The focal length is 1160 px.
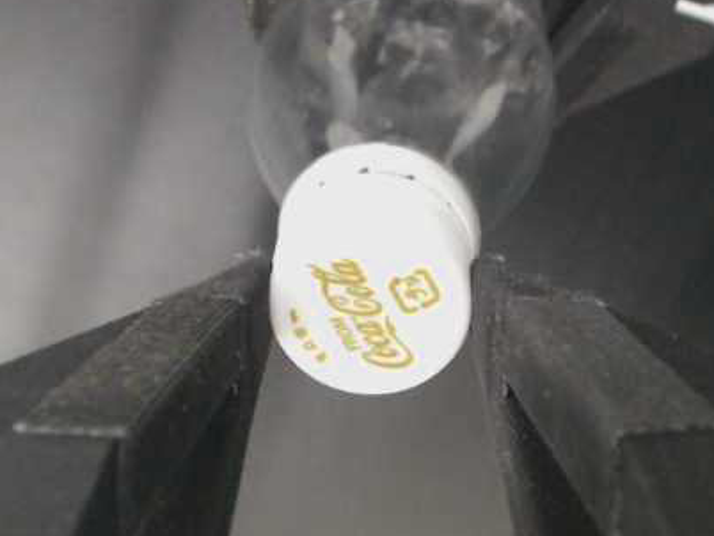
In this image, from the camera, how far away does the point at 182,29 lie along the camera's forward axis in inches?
14.07

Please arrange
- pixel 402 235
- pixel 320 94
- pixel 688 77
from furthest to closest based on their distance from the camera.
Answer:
1. pixel 688 77
2. pixel 320 94
3. pixel 402 235

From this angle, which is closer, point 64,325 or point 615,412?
point 615,412

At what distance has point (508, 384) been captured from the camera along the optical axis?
0.137m

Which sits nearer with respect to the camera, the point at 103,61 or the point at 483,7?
the point at 483,7

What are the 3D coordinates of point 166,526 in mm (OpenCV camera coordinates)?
(-19, 26, 118)

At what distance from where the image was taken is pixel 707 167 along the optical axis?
1.182ft

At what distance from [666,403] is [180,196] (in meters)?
0.303

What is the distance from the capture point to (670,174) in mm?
362

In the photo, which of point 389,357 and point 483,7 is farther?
point 483,7

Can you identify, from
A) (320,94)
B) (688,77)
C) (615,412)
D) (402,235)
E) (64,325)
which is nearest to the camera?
(615,412)

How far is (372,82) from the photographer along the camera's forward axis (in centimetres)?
21.8

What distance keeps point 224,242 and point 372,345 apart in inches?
8.86

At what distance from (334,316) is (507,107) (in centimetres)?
7.6

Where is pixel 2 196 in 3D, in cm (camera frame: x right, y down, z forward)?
(-12.0, -2.4, 39.1)

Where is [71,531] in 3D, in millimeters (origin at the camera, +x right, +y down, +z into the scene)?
(-20, 19, 82)

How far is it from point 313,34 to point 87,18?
15.7 centimetres

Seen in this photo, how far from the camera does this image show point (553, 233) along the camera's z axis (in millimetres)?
376

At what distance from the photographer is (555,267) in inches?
15.02

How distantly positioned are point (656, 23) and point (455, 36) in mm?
48

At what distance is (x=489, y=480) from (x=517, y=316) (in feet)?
1.004

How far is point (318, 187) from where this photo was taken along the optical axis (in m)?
0.174

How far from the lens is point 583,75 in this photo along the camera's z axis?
0.260m
